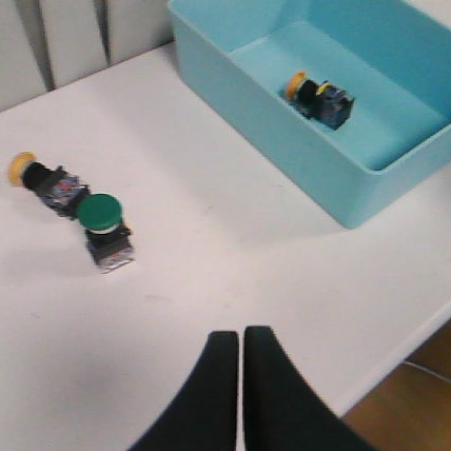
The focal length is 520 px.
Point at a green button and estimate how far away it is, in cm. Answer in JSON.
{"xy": [100, 211], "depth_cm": 44.0}
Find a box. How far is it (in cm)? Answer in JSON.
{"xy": [428, 90], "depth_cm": 64.6}
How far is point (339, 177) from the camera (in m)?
0.487
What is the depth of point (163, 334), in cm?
46.3
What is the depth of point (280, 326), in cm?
47.4
